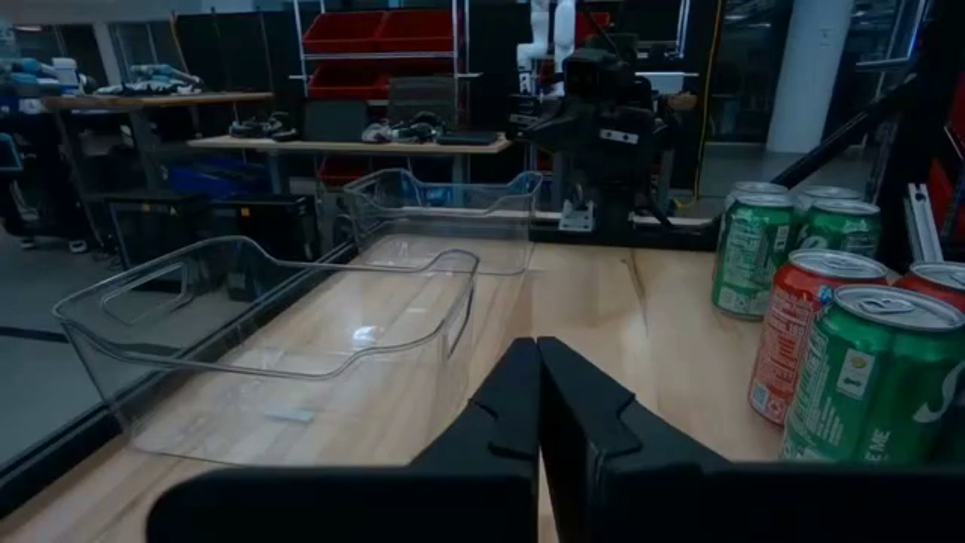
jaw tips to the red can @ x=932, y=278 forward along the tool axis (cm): 18
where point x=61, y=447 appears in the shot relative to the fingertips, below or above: below
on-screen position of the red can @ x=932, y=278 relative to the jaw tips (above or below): above
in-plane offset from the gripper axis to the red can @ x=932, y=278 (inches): right: 10, down: 2
